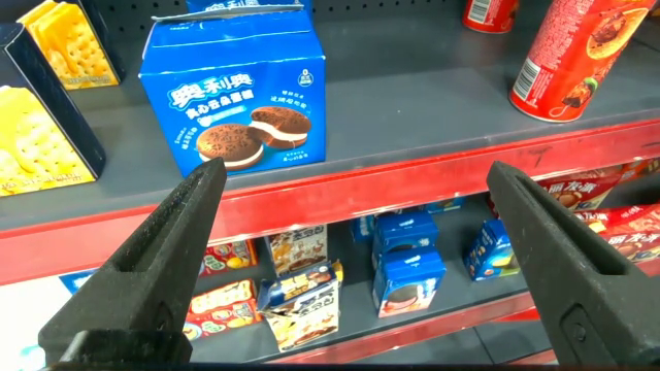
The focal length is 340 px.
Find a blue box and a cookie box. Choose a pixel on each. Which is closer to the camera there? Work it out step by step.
Blue box: at (232, 73), depth ≈ 20.4 cm
Cookie box: at (410, 269), depth ≈ 52.3 cm
Depths: 20.4 < 52.3
Answer: blue box
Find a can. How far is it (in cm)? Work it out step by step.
Position in the image: (590, 26)
Edges: (541, 25), (608, 69)
Size in pixels = √((608 − 541)² + (69 − 25)²) = 80 px
Real size ≈ 6.6 cm
Distance = focal length × real size / size in pixels = 340 × 6.6 / 80 = 28.1 cm
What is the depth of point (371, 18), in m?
0.473
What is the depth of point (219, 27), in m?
0.231
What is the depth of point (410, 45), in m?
0.417
